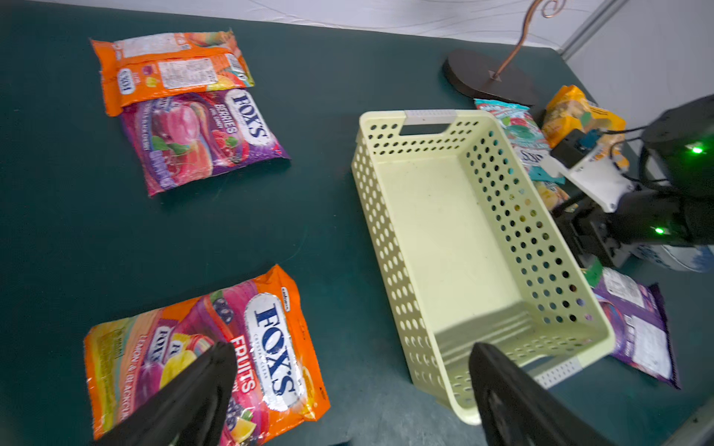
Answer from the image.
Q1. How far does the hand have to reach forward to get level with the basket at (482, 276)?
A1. 199 mm from the fingertips.

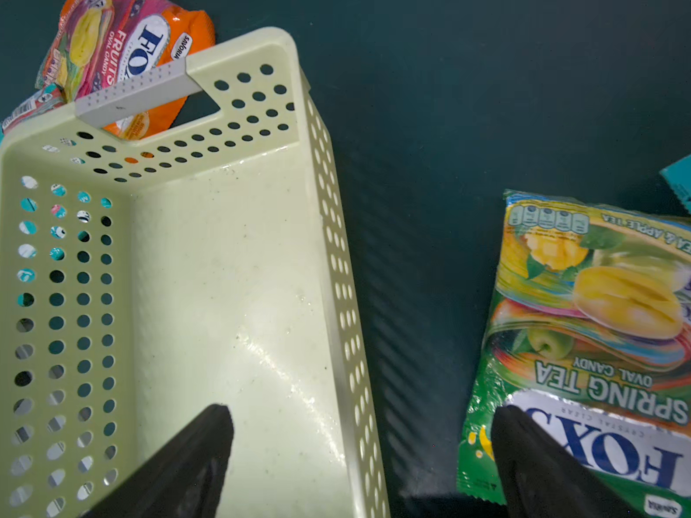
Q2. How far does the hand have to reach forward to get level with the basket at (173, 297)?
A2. 142 mm from the fingertips.

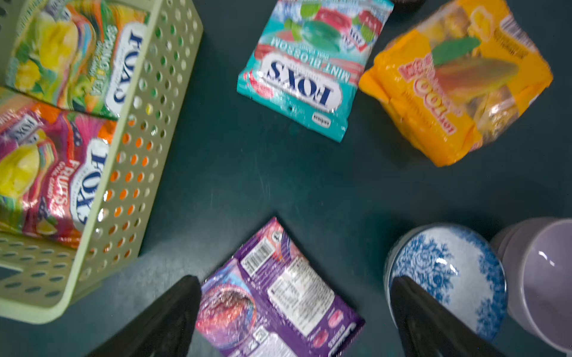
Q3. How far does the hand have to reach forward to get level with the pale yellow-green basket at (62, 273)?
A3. 57 mm from the fingertips.

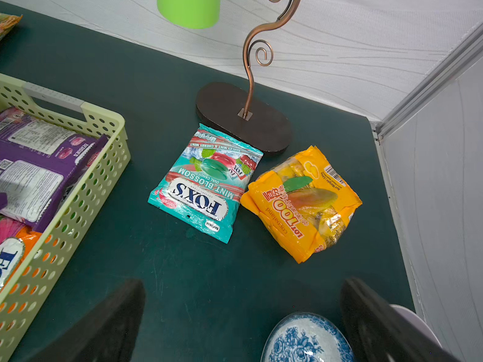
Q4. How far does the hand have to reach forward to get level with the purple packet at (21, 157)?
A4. 184 mm from the fingertips.

